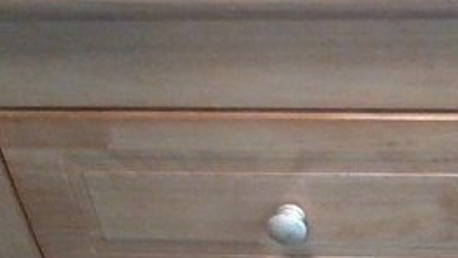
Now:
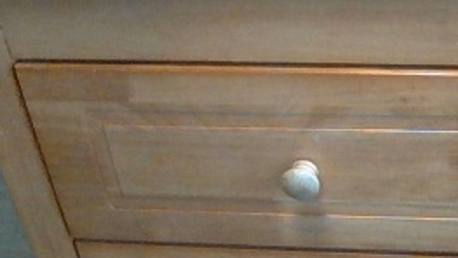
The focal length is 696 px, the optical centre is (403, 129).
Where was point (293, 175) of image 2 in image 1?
[279, 220]
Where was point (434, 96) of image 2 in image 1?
[422, 140]
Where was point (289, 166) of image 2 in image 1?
[275, 211]
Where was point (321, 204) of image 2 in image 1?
[308, 247]
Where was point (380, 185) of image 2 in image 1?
[369, 227]
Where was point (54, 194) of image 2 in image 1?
[35, 239]
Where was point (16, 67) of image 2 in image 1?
out of view
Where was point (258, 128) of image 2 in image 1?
[242, 172]
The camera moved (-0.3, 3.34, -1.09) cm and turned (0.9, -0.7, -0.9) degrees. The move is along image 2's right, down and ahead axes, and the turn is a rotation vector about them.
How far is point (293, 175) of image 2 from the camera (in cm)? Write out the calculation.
Same point in image 1: (279, 220)
Lens distortion: small
Without the rotation = (279, 220) rotated by (-0.9, 0.7, 0.9) degrees = (286, 229)
Disparity in y = 229 − 175 = 54 px
Pixels from centre = 229 − 129 = 100 px
Depth = (focal length × move down − pixels from centre × move ahead) / disparity = (696 × 3.34 − 100 × (-1.09)) / 54 = (2324.64 − (-109)) / 54 = 2433.64 / 54 = 45.1 cm
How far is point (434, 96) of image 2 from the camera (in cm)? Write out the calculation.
Same point in image 1: (422, 140)
Lens distortion: small
Without the rotation = (422, 140) rotated by (-0.9, 0.7, 0.9) degrees = (430, 151)
Disparity in y = 151 − 96 = 55 px
Pixels from centre = 151 − 129 = 22 px
Depth = (focal length × move down − pixels from centre × move ahead) / disparity = (696 × 3.34 − 22 × (-1.09)) / 55 = (2324.64 − (-23.98)) / 55 = 2348.62 / 55 = 42.7 cm
